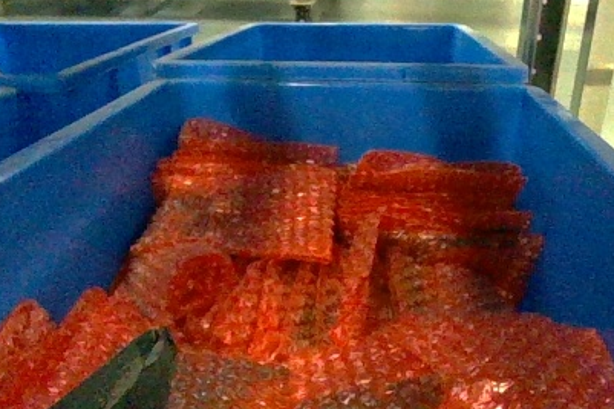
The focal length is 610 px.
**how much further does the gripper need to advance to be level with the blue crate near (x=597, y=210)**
0.229 metres

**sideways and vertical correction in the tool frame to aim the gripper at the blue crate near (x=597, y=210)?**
0.124 metres right, 0.108 metres down

